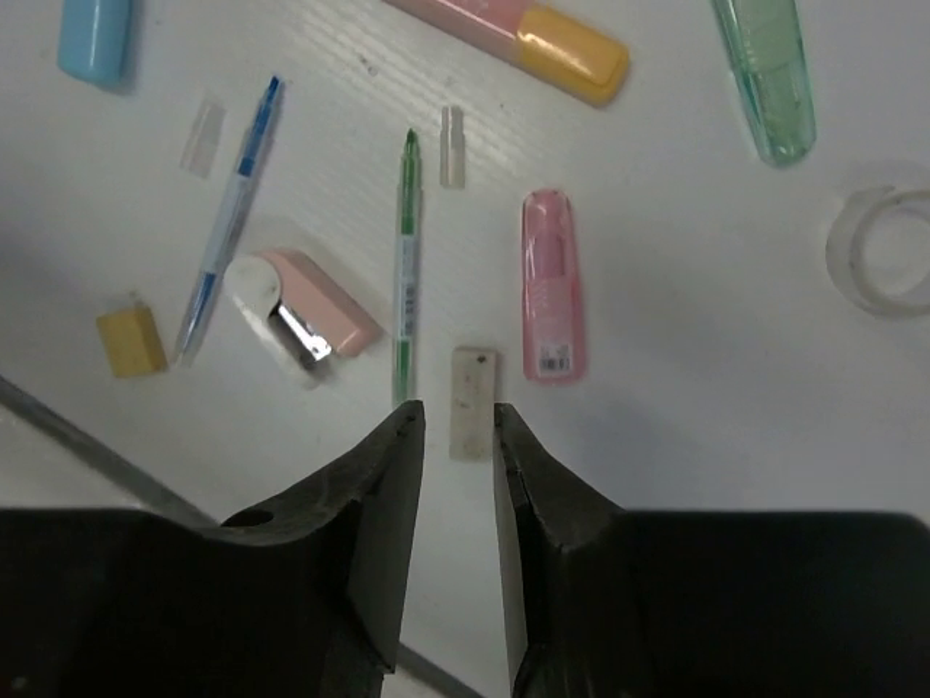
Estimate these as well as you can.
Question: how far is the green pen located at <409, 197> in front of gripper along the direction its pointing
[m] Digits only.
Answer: 0.133

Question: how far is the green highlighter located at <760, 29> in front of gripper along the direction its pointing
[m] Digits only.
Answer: 0.151

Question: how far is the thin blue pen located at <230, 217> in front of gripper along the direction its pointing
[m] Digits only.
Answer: 0.131

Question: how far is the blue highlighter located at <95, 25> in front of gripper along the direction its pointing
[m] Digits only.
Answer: 0.171

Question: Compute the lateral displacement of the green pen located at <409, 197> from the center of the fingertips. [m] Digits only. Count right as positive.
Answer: -0.026

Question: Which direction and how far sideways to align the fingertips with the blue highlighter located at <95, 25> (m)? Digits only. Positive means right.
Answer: -0.155

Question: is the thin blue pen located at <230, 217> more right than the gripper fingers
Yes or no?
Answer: No.

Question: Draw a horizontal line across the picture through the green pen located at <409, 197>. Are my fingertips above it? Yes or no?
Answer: No.

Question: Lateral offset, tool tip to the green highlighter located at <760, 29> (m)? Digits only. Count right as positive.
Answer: 0.113

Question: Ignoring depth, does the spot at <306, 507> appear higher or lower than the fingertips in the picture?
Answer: Lower.

